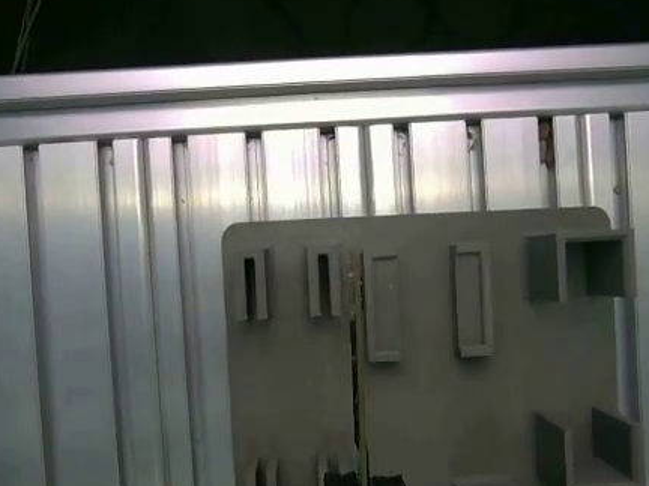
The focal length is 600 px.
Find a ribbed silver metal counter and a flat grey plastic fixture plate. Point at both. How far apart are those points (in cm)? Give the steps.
Ribbed silver metal counter: at (72, 354), depth ≈ 31.9 cm
Flat grey plastic fixture plate: at (433, 399), depth ≈ 31.5 cm
Difference across the image ≈ 19.5 cm
Depth difference = 31.9 - 31.5 = 0.4 cm
Total distance = √(difference across the image² + depth difference²) = √(19.5² + 0.4²) = 19.5 cm
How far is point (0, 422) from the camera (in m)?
0.318
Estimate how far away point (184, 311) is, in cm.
32.1
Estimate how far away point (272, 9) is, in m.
1.145
